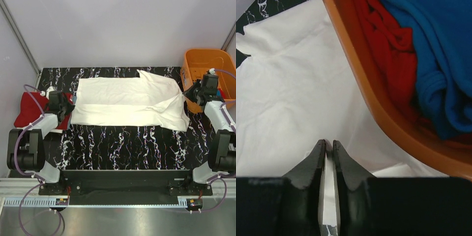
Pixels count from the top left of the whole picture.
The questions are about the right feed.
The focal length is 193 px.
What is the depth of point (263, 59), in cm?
39.6
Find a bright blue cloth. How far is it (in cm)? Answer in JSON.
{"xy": [447, 59], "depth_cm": 10.9}
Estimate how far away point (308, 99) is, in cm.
34.5
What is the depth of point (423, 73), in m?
0.113
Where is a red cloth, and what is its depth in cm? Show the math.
Position in the image: (388, 44)
Endpoints: (381, 71), (417, 57)
Size in the image = sqrt((417 - 381)^2 + (71 - 57)^2) = 39 px
True size: about 2.5 cm
Distance = focal length * true size / size in the image = 193 * 2.5 / 39 = 12.4 cm
